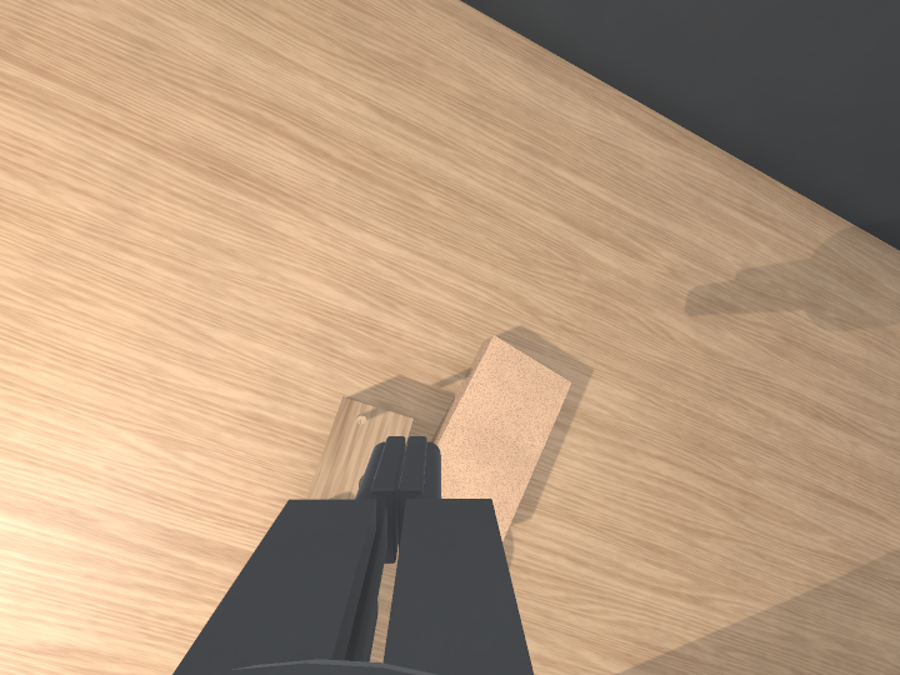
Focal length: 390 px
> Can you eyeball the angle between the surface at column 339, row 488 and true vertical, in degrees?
90
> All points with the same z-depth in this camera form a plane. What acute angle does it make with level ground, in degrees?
18
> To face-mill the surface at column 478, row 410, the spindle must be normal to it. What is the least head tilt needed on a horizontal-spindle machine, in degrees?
90
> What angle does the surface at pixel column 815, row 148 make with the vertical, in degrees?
0
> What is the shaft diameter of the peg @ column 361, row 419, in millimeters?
6
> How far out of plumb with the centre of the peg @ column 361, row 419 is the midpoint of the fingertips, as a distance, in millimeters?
18
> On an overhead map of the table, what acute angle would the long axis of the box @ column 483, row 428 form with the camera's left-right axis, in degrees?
61
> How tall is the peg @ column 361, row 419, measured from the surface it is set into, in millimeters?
51
